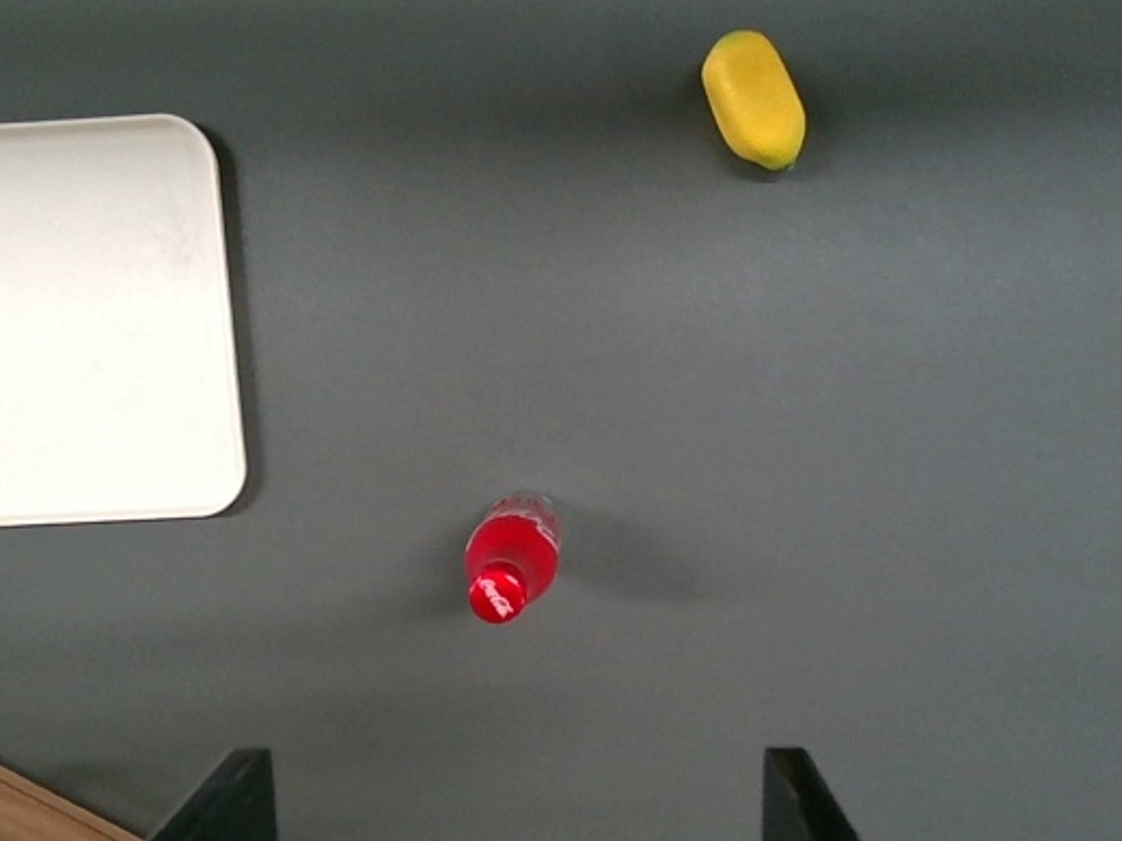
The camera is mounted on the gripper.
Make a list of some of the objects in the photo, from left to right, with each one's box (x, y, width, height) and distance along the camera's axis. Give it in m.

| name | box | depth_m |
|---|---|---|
| red bottle | [466, 494, 95, 129] | 0.429 |
| yellow mango | [701, 30, 104, 140] | 0.503 |

